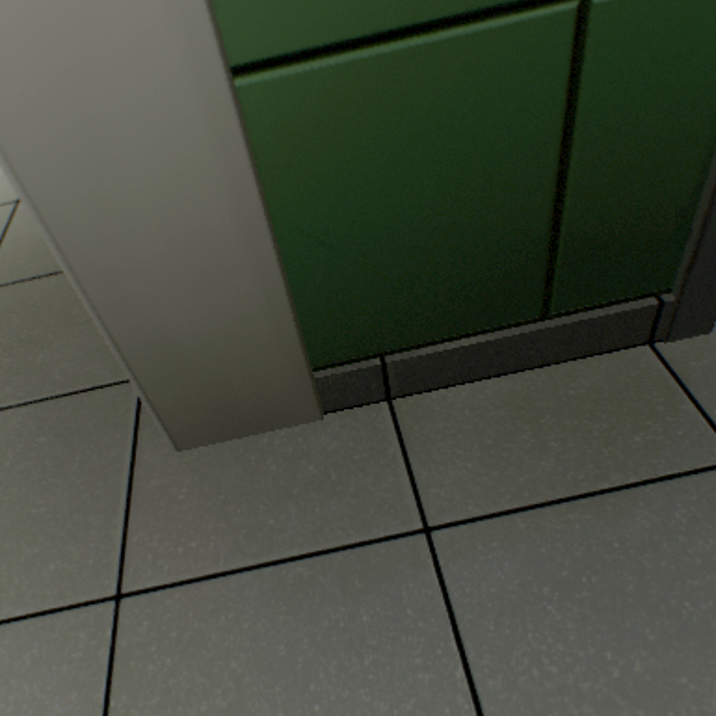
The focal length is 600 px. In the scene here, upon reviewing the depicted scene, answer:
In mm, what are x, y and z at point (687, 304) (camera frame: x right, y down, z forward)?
(578, -91, 1082)

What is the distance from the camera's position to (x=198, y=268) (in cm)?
85

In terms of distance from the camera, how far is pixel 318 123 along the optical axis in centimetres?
78

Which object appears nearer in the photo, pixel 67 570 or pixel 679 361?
pixel 67 570

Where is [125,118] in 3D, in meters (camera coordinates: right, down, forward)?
(-0.27, -0.28, 0.70)

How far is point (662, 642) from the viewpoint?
77cm

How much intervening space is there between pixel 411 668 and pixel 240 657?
24 centimetres

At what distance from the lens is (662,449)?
3.21 feet

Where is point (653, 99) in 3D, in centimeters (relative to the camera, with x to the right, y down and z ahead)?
(39, -34, 84)

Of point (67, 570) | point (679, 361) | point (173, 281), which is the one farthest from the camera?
point (679, 361)

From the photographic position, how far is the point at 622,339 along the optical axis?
1.13 metres

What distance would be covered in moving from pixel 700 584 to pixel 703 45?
709mm

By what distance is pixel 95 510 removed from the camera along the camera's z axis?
103 cm

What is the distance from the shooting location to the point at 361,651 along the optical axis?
805 millimetres

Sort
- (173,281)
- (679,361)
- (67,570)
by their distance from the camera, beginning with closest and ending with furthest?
(173,281) → (67,570) → (679,361)

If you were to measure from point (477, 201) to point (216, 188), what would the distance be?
375mm

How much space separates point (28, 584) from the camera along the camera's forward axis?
0.94 meters

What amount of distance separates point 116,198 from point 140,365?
0.95 feet

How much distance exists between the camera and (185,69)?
681mm

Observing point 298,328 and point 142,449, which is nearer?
point 298,328

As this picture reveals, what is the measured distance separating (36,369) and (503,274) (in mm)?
1049

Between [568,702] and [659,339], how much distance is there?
69 centimetres

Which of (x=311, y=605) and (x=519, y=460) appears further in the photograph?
(x=519, y=460)
